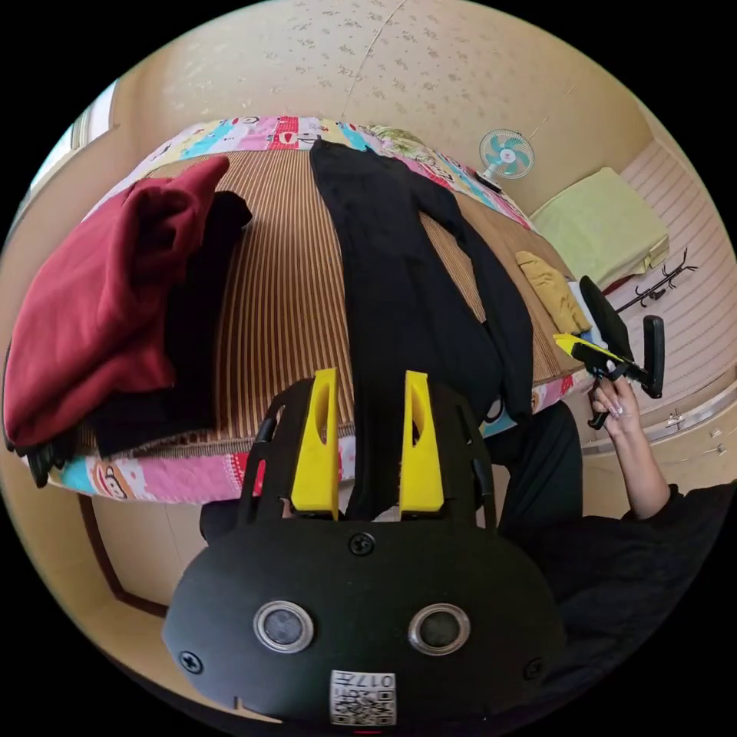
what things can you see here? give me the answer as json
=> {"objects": ["bed", "striped mat", "colorful patterned bedspread", "folded dark red clothing", "black clothing", "folded tan cloth", "fan", "light green covered stack", "black rack", "grippers with yellow jaws", "person's hand"]}
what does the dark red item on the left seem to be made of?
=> it seems to be made of soft fabric.
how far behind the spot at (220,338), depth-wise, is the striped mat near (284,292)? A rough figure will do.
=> Along the viewing axis, the striped mat near (284,292) lies beyond the spot at (220,338) by 41 mm.
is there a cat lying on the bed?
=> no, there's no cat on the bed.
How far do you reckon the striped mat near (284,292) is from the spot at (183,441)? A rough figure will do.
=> In the real scene, the striped mat near (284,292) and the spot at (183,441) are separated by 198 mm, point to point.
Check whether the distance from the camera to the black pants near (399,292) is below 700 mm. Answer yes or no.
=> Yes
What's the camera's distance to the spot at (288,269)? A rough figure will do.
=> From where the picture was taken, the spot at (288,269) is about 250 mm away.
